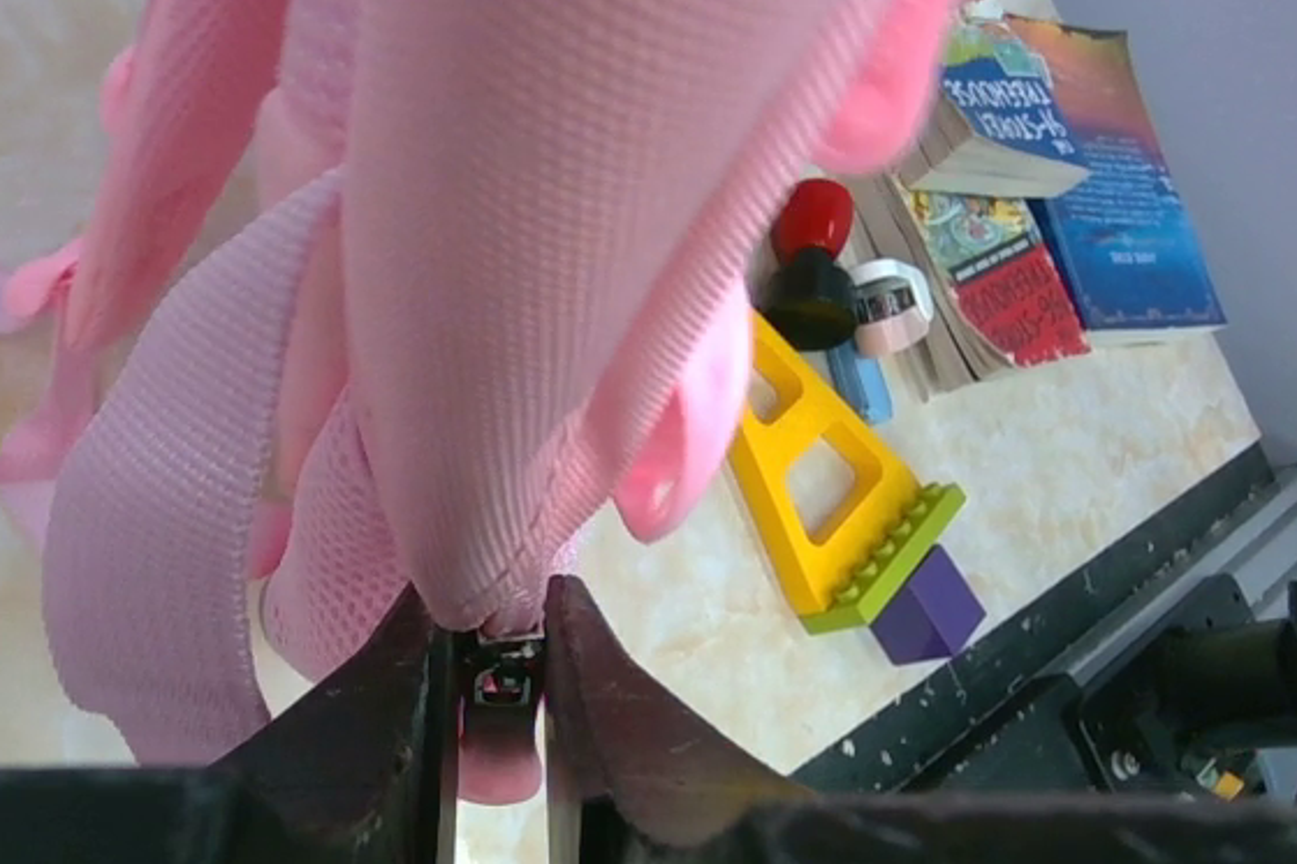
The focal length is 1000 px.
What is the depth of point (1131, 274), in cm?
59.1
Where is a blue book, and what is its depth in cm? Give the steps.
Pixel: (1115, 225)
Opposite edges: (1043, 22), (1156, 339)
Apparent size = sqrt((1156 - 1043)^2 + (339 - 22)^2) = 337 px
True size ≈ 21.3 cm
Distance = focal length * true size / apparent size = 1000 * 21.3 / 337 = 63.2 cm
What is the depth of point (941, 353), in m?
0.491
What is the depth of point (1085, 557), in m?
0.538
